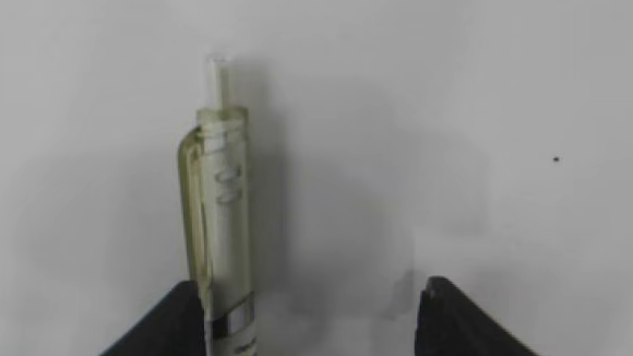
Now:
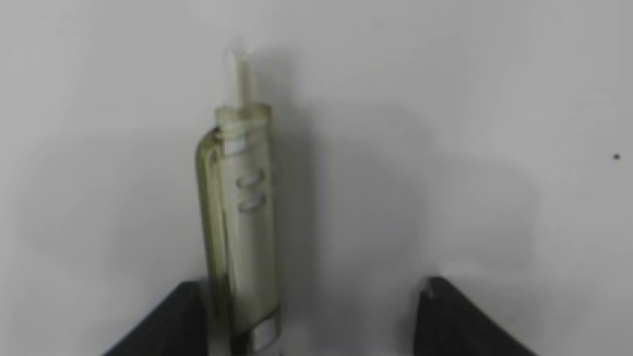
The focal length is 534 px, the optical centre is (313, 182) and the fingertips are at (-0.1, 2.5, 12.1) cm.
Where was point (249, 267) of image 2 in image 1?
[225, 254]
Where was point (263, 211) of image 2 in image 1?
[239, 204]
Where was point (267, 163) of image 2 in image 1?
[244, 160]
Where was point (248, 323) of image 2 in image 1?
[225, 308]
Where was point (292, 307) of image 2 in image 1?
[264, 286]
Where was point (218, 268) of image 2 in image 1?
[197, 256]
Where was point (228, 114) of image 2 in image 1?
[209, 115]
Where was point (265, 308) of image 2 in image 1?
[240, 294]
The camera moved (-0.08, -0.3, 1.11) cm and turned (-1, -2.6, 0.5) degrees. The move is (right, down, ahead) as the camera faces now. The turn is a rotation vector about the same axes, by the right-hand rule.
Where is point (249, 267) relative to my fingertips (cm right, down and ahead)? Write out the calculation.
Same point in image 1: (225, 254)
Lens distortion: small
Corrected for the turn = (225, 254) rotated by (1, 2.6, -0.5) degrees = (250, 245)
Shift in y = 245 - 267 = -22 px
Pixels from centre = 245 - 182 = 63 px
Depth = (focal length × move down - pixels from centre × move ahead) / shift = (534 × (-0.3) - 63 × 1.11) / (-22) = (-160.2 - 69.93) / (-22) = -230.13 / (-22) = 10.5 cm
Right of the camera = (x - centre x) × depth / focal length = (249 - 313) × 10.5 / 534 = -1.3 cm
Down from the camera = (y - centre y) × depth / focal length = (267 - 182) × 10.5 / 534 = 1.7 cm
From the fingertips = (right, down, depth) - fingertips = (-1.3, 1.7, 10.5) - (-0.1, 2.5, 12.1) = (-1.2, -0.8, -1.6) cm
Is that point where the fingertips would close? maybe
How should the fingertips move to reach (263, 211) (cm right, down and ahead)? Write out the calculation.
Same point in image 1: (239, 204)
Lens distortion: small
Corrected for the turn = (239, 204) rotated by (1, 2.6, -0.5) degrees = (264, 195)
Shift in y = 195 - 211 = -16 px
Pixels from centre = 195 - 182 = 13 px
Depth = (focal length × move down - pixels from centre × move ahead) / shift = (534 × (-0.3) - 13 × 1.11) / (-16) = (-160.2 - 14.43) / (-16) = -174.63 / (-16) = 10.9 cm
Right of the camera = (x - centre x) × depth / focal length = (263 - 313) × 10.9 / 534 = -1.0 cm
Down from the camera = (y - centre y) × depth / focal length = (211 - 182) × 10.9 / 534 = 0.6 cm
From the fingertips = (right, down, depth) - fingertips = (-1.0, 0.6, 10.9) - (-0.1, 2.5, 12.1) = (-0.9, -1.9, -1.2) cm
Is that point where the fingertips would close? no
